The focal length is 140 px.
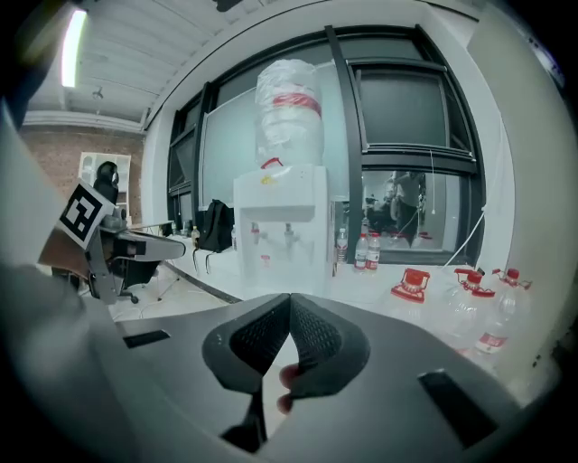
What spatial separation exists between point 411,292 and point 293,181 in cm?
48.2

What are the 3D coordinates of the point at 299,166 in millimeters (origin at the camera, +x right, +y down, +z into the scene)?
(23, -152, 327)

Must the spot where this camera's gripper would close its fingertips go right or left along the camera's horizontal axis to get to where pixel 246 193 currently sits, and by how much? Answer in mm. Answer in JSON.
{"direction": "left", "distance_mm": 126}

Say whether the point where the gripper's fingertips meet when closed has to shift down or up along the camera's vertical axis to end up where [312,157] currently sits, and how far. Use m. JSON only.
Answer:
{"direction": "up", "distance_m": 0.276}

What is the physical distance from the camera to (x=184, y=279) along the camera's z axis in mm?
1244

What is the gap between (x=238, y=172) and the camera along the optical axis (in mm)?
1209

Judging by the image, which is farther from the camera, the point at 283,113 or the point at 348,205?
the point at 348,205

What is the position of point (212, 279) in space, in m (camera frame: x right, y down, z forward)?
(-0.644, 0.438, 1.010)

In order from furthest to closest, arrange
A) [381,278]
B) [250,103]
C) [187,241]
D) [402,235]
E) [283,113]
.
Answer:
1. [187,241]
2. [250,103]
3. [402,235]
4. [381,278]
5. [283,113]

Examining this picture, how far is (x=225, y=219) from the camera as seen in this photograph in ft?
3.82

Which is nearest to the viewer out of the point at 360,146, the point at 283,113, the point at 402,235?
the point at 283,113

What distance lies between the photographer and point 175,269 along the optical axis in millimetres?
1360

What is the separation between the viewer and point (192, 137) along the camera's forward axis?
144.6 centimetres

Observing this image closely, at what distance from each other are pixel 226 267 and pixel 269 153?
33.08 inches

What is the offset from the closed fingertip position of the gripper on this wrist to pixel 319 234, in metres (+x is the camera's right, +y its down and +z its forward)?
(0.081, -0.035, 0.233)

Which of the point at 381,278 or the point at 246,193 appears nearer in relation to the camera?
the point at 246,193

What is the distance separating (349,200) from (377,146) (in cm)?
38.9

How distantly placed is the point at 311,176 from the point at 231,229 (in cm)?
107.7

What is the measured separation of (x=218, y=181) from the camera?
1342 millimetres

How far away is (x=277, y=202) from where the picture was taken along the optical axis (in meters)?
0.36

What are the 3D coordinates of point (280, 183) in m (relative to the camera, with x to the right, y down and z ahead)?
(-0.025, -0.116, 0.348)

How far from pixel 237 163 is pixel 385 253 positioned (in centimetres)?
146.0

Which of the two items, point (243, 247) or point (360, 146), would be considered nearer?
point (243, 247)

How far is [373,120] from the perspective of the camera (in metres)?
0.69

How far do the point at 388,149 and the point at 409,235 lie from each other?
1.934 feet

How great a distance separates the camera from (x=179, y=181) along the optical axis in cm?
165.4

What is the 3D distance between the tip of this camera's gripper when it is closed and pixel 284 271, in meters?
0.33
